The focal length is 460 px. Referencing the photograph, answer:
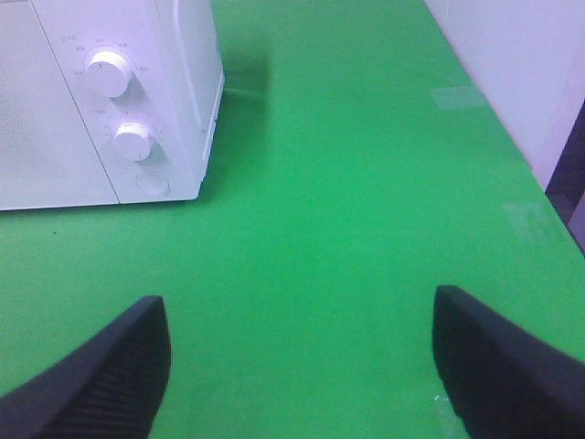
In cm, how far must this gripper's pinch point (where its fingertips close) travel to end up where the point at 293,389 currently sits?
29.1

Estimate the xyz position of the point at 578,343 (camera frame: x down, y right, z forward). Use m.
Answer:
(0.127, 0.257, 0.417)

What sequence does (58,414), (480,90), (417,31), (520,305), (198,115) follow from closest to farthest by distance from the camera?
(58,414)
(520,305)
(198,115)
(480,90)
(417,31)

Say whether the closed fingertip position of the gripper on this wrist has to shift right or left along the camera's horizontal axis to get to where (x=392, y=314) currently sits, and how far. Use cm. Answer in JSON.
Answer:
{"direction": "right", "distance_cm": 9.4}

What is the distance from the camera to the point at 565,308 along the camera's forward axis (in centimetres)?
44.4

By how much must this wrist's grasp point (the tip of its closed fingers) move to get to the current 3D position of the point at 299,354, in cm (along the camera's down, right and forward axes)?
(10.3, 0.5, 28.5)

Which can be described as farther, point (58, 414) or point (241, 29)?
point (241, 29)

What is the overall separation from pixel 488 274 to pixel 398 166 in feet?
0.599

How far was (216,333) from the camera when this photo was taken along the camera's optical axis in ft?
1.380

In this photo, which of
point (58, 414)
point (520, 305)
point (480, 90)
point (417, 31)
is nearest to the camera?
point (58, 414)

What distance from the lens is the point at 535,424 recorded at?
75mm

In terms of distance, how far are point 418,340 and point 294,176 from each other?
0.251 metres

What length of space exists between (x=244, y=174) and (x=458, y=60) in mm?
456

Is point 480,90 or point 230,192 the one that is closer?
point 230,192

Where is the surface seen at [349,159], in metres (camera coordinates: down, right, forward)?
(-0.056, 0.075, 0.603)

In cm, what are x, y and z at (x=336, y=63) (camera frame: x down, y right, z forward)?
(-23.8, 7.5, 78.8)

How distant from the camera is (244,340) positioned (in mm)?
415

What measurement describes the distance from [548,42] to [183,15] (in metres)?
0.406

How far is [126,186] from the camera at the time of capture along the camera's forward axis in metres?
0.516

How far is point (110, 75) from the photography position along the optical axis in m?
0.407

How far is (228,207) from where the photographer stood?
1.764 ft

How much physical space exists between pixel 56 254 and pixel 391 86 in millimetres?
534

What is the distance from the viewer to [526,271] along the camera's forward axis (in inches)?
18.72

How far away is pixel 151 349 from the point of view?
0.382 ft

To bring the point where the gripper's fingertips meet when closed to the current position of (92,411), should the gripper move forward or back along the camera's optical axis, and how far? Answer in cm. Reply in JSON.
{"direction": "back", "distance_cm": 3.6}

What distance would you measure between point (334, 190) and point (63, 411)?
498mm
